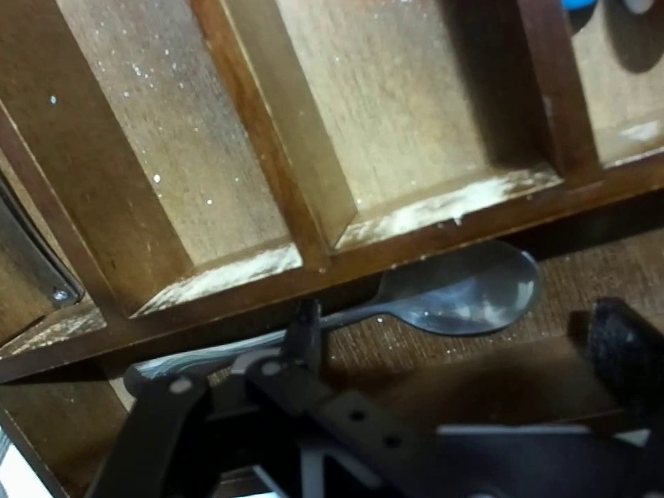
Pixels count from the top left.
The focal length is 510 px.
Q1. point (438, 391) further than 0.4m from cam
A) Yes
B) No
A1. B

Q2. What depth does the camera see point (353, 158) at?
A) 0.055m
B) 0.032m
C) 0.170m
D) 0.097m
A2. C

Q3. What's the straight distance from point (118, 203) over to point (438, 391)?
A) 0.125m
B) 0.071m
C) 0.041m
D) 0.023m
A3. A

Q4. depth from camera for point (465, 87)
A) 0.081m
B) 0.023m
C) 0.043m
D) 0.152m
A4. D

